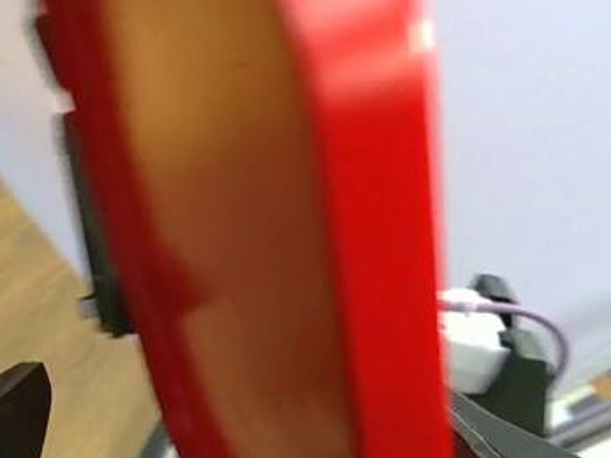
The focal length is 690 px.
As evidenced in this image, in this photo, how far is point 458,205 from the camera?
86.6 cm

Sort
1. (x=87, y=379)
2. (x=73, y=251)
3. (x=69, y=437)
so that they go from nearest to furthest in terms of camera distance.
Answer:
(x=69, y=437)
(x=87, y=379)
(x=73, y=251)

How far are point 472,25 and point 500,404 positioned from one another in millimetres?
460

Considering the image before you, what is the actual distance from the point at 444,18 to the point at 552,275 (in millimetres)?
350

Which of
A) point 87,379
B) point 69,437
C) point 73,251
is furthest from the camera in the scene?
point 73,251

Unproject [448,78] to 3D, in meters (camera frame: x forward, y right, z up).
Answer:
(0.811, 0.159, 0.168)

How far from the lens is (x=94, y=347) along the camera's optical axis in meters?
0.78

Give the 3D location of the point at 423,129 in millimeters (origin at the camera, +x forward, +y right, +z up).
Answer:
(67, 11, 9)

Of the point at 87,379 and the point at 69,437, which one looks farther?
the point at 87,379

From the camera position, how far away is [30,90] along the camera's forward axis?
2.699ft

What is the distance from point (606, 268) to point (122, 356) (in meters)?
0.62

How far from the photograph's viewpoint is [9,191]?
0.81 metres

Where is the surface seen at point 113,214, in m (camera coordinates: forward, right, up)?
(0.257, -0.073, 0.006)

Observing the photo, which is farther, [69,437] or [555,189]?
[555,189]

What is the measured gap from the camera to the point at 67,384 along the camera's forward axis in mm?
706

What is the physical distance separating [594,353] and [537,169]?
0.916 ft

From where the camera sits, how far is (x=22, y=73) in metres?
0.82

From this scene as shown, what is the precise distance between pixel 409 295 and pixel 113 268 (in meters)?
0.21

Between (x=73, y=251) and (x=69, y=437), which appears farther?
(x=73, y=251)

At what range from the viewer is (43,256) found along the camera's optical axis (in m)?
0.80

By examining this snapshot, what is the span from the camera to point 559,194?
2.824 ft

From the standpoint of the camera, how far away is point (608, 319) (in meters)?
0.93
